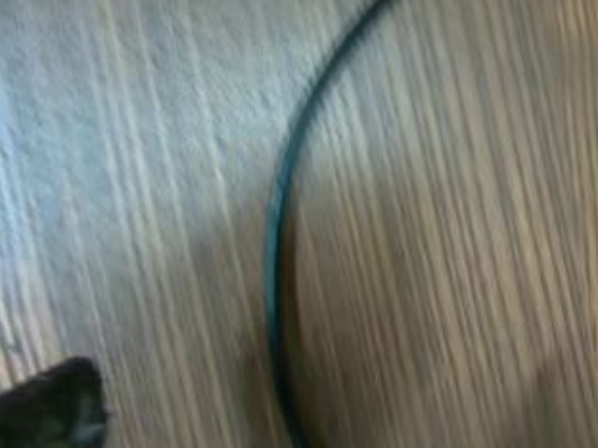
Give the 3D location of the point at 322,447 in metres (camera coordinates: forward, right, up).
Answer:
(0.143, 0.006, -0.049)

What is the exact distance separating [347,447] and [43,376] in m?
0.075

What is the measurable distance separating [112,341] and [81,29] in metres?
0.066

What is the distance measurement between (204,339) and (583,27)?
11.4cm

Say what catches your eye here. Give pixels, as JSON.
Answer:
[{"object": "cord", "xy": [276, 234]}]

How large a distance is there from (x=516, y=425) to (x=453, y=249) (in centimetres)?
4.5

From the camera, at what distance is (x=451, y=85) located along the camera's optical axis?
0.139 meters

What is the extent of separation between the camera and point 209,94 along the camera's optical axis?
0.452 ft

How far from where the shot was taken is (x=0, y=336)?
0.140 m

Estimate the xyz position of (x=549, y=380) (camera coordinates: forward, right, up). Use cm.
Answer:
(14.4, 6.0, -3.7)

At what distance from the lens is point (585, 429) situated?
144 millimetres

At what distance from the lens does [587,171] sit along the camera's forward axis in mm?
141

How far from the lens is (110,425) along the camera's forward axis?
14.2 cm

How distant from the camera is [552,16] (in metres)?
0.139

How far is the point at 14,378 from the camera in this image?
0.141 m
